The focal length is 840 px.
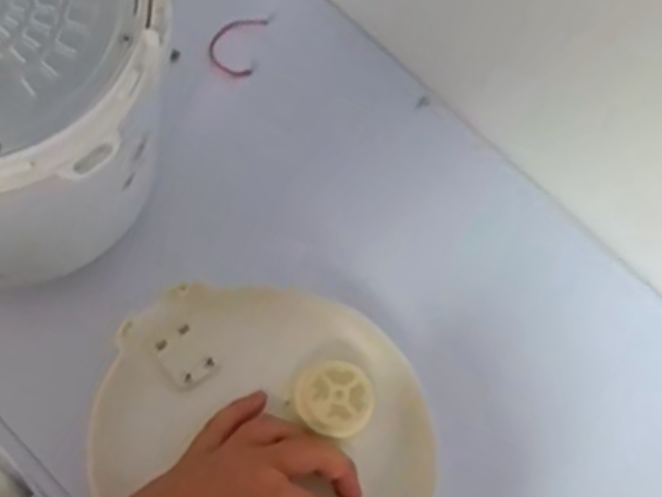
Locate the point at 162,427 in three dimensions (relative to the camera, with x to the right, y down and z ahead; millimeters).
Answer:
(-102, 109, 497)

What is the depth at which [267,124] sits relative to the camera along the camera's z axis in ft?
2.065

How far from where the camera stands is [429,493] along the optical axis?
516 mm

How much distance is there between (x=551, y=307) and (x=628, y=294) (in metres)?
0.059

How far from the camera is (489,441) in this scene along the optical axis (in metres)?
0.586

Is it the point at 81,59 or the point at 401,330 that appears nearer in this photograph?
the point at 81,59

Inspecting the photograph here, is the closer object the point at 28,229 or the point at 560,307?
the point at 28,229

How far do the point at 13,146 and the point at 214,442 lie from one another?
0.209 metres

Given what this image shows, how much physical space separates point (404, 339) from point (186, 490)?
0.714 ft

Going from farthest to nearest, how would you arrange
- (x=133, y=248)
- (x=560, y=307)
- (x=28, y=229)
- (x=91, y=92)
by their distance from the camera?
(x=560, y=307) → (x=133, y=248) → (x=28, y=229) → (x=91, y=92)

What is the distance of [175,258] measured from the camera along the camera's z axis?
570 mm

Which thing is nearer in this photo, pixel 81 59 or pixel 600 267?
pixel 81 59

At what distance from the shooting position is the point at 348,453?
1.733ft

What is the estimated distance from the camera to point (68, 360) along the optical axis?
551 mm

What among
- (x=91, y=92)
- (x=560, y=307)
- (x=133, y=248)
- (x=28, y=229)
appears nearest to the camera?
(x=91, y=92)

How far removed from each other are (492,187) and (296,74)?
166 millimetres

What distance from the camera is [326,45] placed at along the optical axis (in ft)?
2.180

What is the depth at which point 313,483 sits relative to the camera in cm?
49.6

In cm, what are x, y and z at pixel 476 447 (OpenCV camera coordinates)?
(9.6, 13.5, 58.5)

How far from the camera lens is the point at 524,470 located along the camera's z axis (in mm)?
581

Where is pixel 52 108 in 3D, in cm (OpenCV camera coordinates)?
(-13.3, -6.8, 39.5)

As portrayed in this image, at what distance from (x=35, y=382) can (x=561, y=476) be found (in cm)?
35.7

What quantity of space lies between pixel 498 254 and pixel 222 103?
0.734ft
